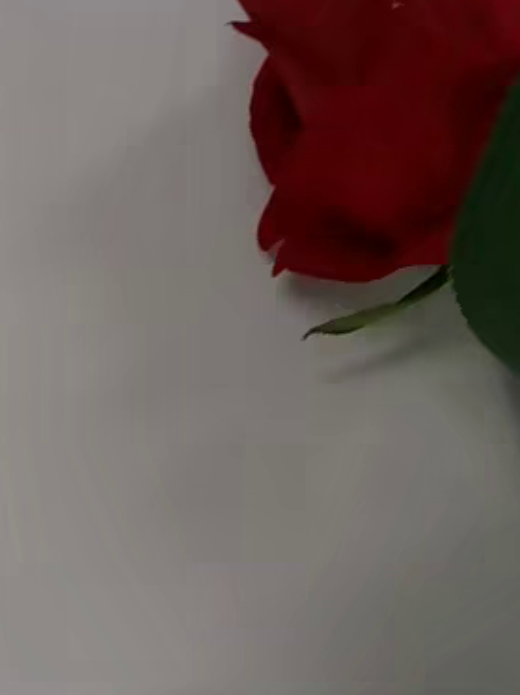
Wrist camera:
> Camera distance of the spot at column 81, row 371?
6.3 inches
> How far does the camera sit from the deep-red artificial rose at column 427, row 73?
4.5 inches
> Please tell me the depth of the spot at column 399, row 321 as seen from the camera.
6.7 inches
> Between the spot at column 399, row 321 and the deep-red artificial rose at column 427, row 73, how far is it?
2.6 inches
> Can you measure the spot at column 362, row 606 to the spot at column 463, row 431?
1.9 inches
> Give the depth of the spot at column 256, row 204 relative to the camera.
6.6 inches
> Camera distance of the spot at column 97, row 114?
6.5 inches
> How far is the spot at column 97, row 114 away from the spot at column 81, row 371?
2.2 inches
